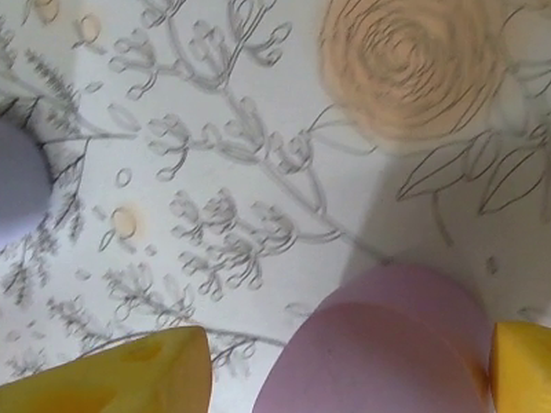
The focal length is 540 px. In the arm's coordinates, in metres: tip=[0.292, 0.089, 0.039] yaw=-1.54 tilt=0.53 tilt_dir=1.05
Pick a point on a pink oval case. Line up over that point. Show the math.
Pink oval case: at (375, 380)
Spot straight below the gripper: (355, 345)
Gap right in the image ~ 0.004 m
Gap up in the image ~ -0.006 m
Image right, in the arm's axes = (cos(yaw), sin(yaw)) = (cos(-1.54), sin(-1.54)) = (0.031, -1.000)
Image up, in the arm's axes = (-sin(yaw), cos(yaw)) = (1.000, 0.031)
Move = gap right * image right + gap up * image up = 0.004 * (0.031, -1.000) + (-0.006) * (1.000, 0.031) = (-0.006, -0.004) m
New position = tip + move = (0.292, 0.089) + (-0.006, -0.004) = (0.286, 0.085) m
Length of the move = sqrt((-0.006)**2 + (-0.004)**2) = 0.007 m
Lined up to begin with (within 0.02 m)? 0.007 < 0.02, so yes
